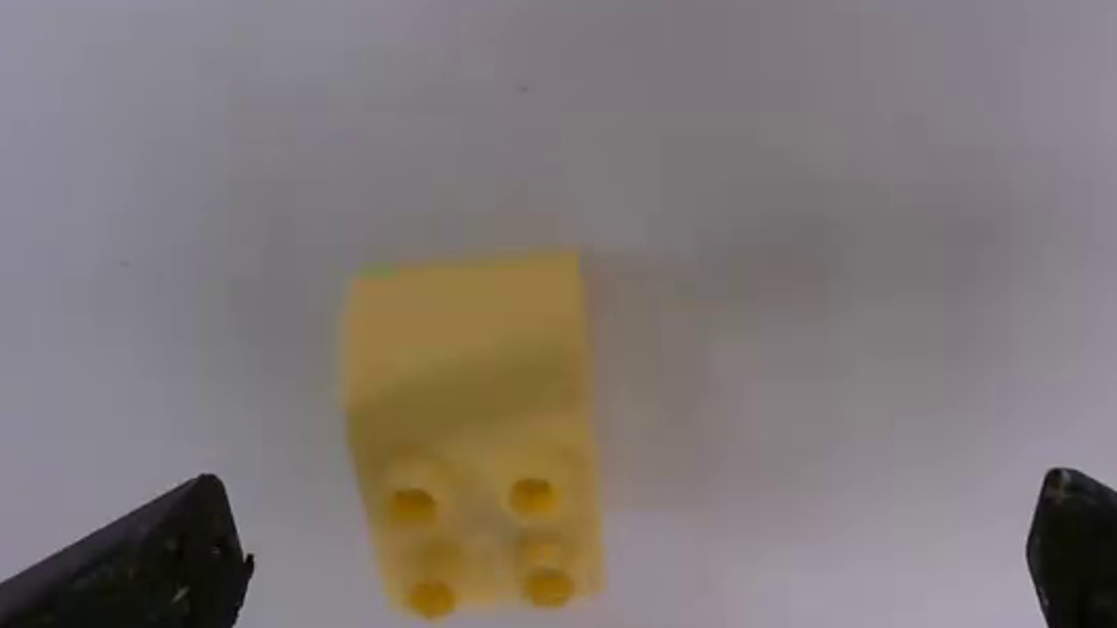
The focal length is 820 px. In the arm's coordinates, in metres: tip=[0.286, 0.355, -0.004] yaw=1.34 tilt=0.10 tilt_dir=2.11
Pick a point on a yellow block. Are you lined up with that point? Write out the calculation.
Yellow block: pixel (466, 423)
Going straight down, the gripper lands at: (622, 375)
Gap right in the picture ~ -0.020 m
Gap up in the picture ~ 0.010 m (measured in the arm's xy plane; from this camera angle, the point appears below the landing spot)
Picture right, in the arm's axes = (cos(yaw), sin(yaw)) = (cos(1.34), sin(1.34)) = (0.229, 0.973)
Picture up, in the arm's axes = (-sin(yaw), cos(yaw)) = (-0.973, 0.229)
Move = gap right * picture right + gap up * picture up = -0.020 * (0.229, 0.973) + 0.010 * (-0.973, 0.229) = (-0.014, -0.017) m
Target = tip + move = (0.286, 0.355) + (-0.014, -0.017) = (0.272, 0.338) m
Distance to move = sqrt((-0.014)**2 + (-0.017)**2) = 0.022 m
Lined up (within 0.02 m)? 0.022 >= 0.02, so no
